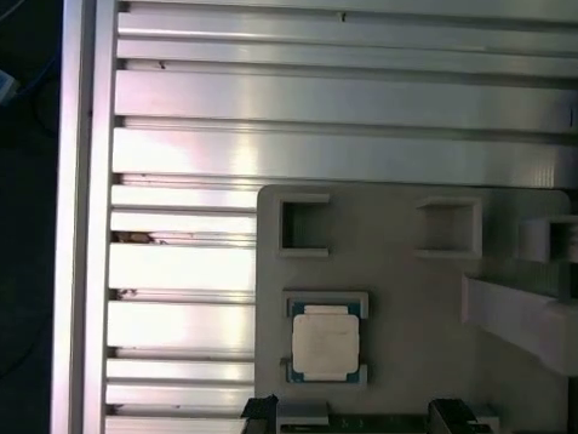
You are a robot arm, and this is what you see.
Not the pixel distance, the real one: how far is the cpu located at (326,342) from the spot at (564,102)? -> 236 millimeters
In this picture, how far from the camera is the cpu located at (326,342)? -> 307 millimeters
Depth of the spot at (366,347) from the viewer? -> 321 millimeters
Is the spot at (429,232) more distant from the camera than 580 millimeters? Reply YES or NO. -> NO
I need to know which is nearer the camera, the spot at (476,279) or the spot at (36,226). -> the spot at (476,279)
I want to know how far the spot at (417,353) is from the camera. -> 319 millimeters
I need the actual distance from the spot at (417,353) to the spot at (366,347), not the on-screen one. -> 35 millimeters
